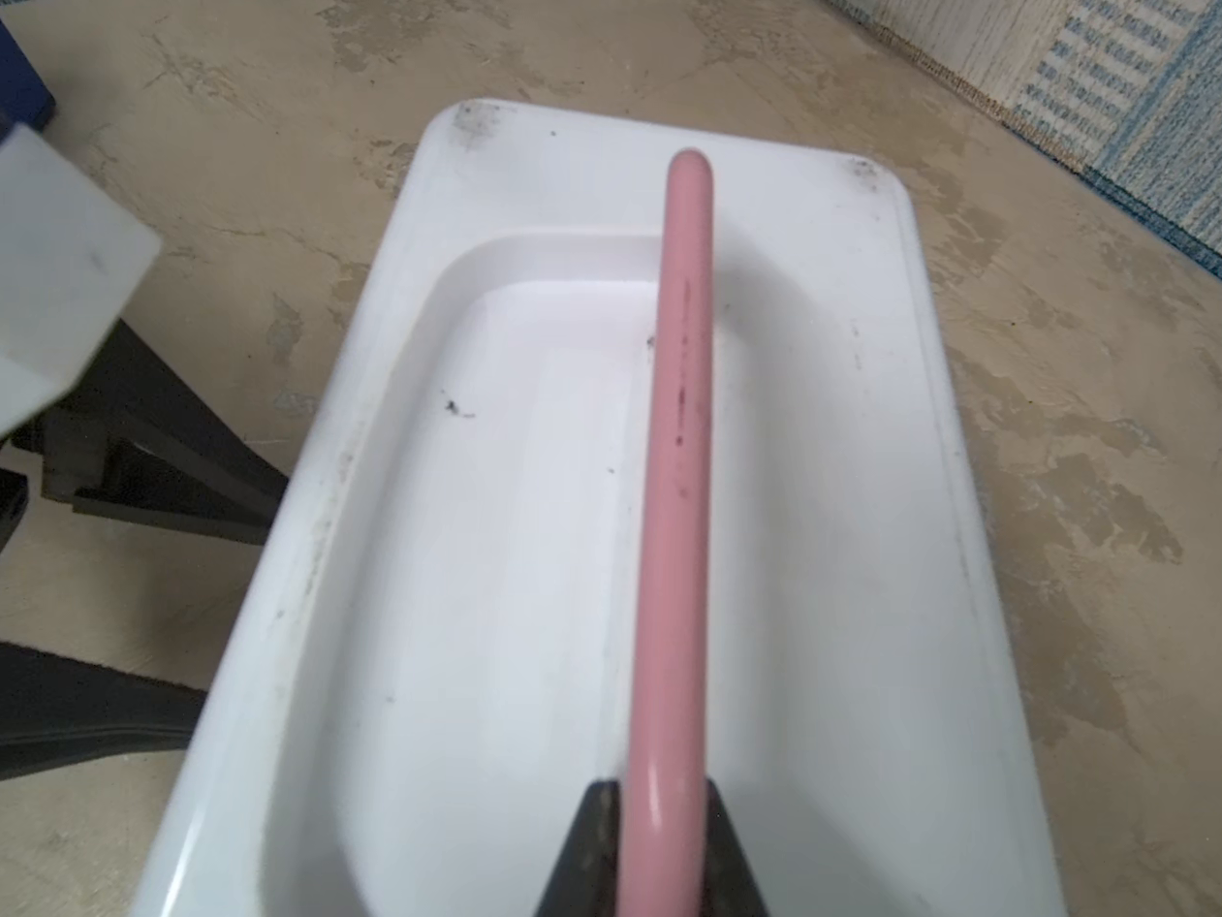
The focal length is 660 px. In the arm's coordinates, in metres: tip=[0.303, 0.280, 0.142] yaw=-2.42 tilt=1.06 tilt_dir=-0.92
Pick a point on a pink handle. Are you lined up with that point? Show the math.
Pink handle: at (674, 486)
Spot straight below the gripper: (645, 829)
Gap right in the image ~ 0.000 m
Gap up in the image ~ 0.033 m
Image right, in the arm's axes = (cos(yaw), sin(yaw)) = (cos(-2.42), sin(-2.42)) = (-0.751, -0.661)
Image up, in the arm's axes = (-sin(yaw), cos(yaw)) = (0.661, -0.751)
Move = gap right * image right + gap up * image up = 0.000 * (-0.751, -0.661) + 0.033 * (0.661, -0.751) = (0.022, -0.025) m
Goal = tip + move = (0.303, 0.280) + (0.022, -0.025) = (0.325, 0.255) m
Length of the move = sqrt(0.022**2 + (-0.025)**2) = 0.033 m
Lined up (within 0.02 m)? 0.033 >= 0.02, so no
